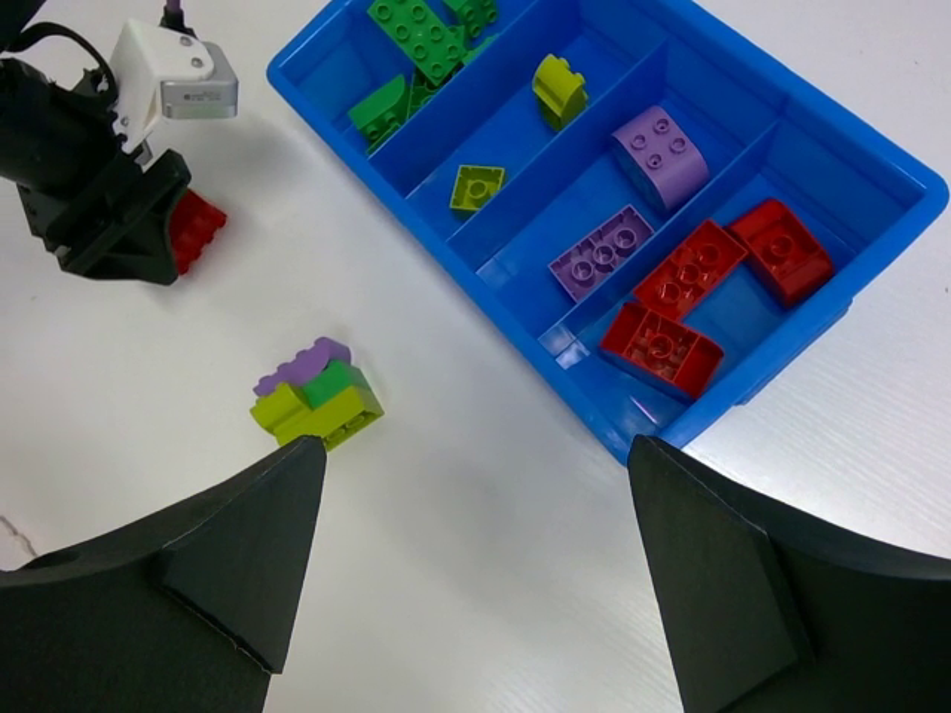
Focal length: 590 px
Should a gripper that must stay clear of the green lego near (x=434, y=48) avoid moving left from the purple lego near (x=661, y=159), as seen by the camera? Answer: yes
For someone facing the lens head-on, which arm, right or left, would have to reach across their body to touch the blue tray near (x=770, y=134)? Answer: right
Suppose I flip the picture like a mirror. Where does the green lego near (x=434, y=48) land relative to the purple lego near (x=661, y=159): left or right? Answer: right
